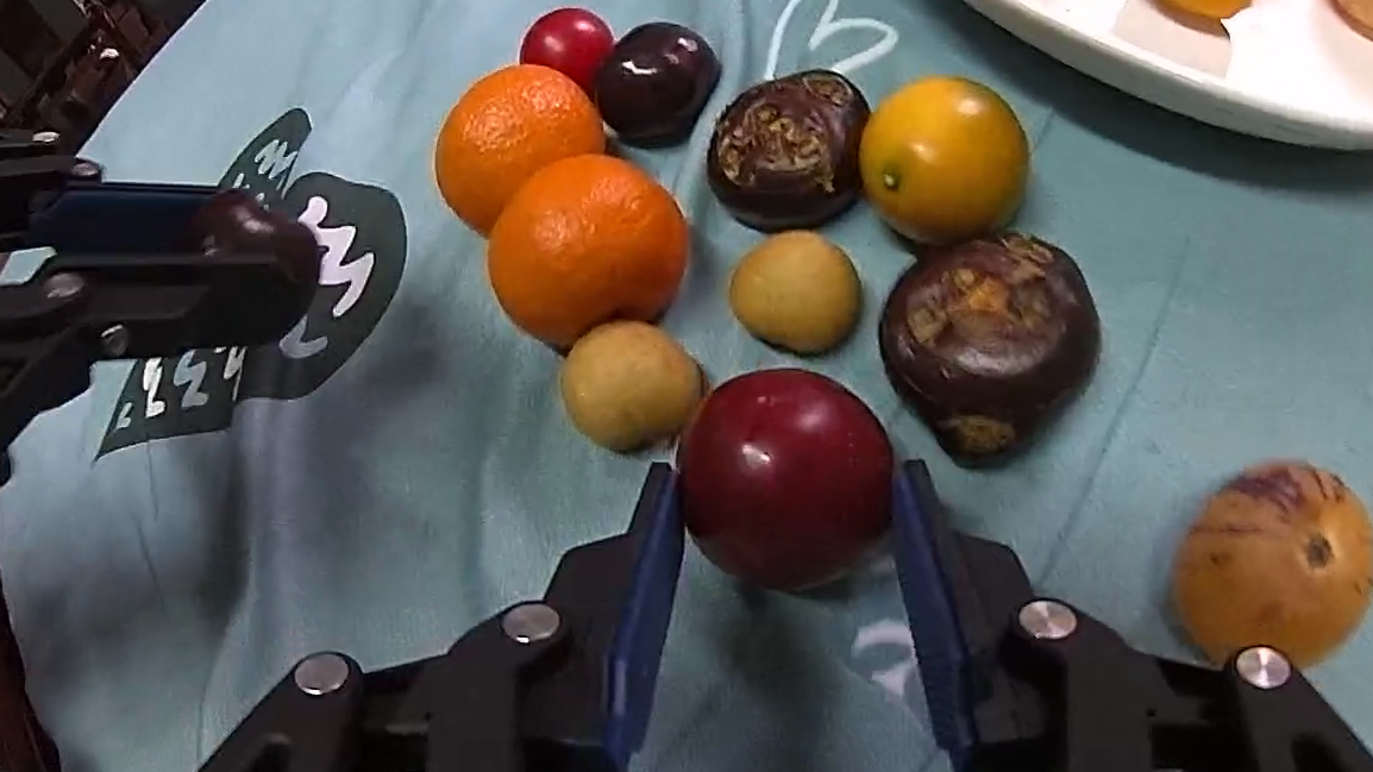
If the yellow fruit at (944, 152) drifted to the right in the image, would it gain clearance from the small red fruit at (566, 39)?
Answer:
yes
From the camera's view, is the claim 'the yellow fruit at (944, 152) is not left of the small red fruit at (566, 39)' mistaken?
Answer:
no
